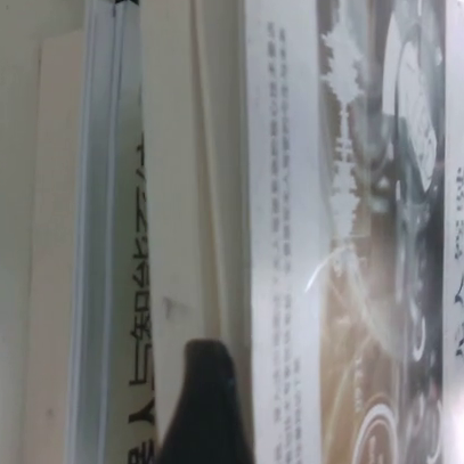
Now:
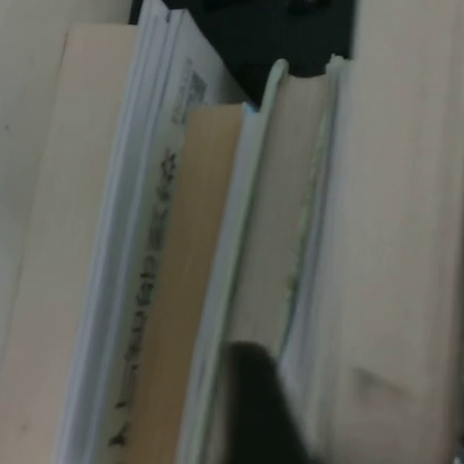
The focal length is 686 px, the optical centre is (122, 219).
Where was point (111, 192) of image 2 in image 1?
[80, 183]
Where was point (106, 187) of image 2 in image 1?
[77, 180]
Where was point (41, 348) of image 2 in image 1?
[52, 338]
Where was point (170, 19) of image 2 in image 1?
[116, 13]
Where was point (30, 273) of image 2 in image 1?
[37, 272]
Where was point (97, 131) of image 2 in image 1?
[68, 131]
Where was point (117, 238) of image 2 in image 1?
[97, 225]
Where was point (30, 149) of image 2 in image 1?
[17, 160]
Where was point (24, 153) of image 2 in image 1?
[11, 164]
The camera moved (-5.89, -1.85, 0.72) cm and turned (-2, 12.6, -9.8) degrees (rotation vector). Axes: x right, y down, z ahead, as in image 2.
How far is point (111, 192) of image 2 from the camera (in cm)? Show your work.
In image 1: (80, 183)
Lens distortion: small
Corrected for the turn = (80, 183) rotated by (2, -12.6, 9.8) degrees = (-66, 137)
Parallax in x = -66 − 111 = -177 px
Pixels from centre = -66 − 122 = -188 px
Depth = (focal length × move right − pixels from centre × move ahead) / parallax = (686 × (-5.89) − (-188) × 0.72) / (-177) = (-4040.54 − (-135.36)) / (-177) = -3905.18 / (-177) = 22.1 cm
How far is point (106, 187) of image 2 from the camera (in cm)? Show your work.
In image 1: (77, 180)
Lens distortion: small
Corrected for the turn = (77, 180) rotated by (2, -12.6, 9.8) degrees = (-69, 133)
Parallax in x = -69 − 106 = -175 px
Pixels from centre = -69 − 122 = -191 px
Depth = (focal length × move right − pixels from centre × move ahead) / parallax = (686 × (-5.89) − (-191) × 0.72) / (-175) = (-4040.54 − (-137.52)) / (-175) = -3903.02 / (-175) = 22.3 cm
